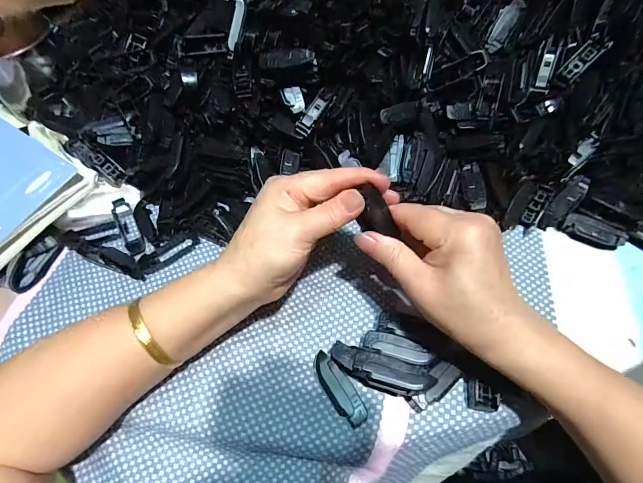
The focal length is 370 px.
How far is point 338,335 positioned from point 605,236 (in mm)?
246

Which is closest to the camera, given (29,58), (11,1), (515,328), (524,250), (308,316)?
(515,328)

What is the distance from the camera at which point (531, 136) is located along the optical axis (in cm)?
33.6

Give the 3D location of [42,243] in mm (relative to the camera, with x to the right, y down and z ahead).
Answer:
(-259, 2, 330)

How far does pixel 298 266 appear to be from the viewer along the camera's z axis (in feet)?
0.773

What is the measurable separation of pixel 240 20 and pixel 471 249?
27.0cm

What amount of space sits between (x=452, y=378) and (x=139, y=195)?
0.324m

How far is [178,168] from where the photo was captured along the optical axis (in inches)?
13.10

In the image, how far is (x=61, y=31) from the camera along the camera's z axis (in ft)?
1.313

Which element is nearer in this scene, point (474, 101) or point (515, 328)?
point (515, 328)

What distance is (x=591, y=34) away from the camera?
35.1cm

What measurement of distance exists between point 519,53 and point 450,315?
27.5 cm

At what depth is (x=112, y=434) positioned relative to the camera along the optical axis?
0.906ft

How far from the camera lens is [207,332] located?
0.810 feet

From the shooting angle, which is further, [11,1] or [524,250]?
[11,1]

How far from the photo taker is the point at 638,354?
0.963ft

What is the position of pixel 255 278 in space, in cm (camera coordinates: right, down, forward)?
(-4.1, 2.3, 22.6)

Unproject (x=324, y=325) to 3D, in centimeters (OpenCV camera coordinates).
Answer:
(0.2, 6.9, 30.4)

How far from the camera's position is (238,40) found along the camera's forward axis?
323mm

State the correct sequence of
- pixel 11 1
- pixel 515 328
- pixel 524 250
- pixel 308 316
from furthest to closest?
pixel 11 1, pixel 524 250, pixel 308 316, pixel 515 328

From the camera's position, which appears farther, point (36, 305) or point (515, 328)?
point (36, 305)

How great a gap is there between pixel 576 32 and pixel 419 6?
0.151 metres

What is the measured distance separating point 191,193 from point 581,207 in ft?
1.142
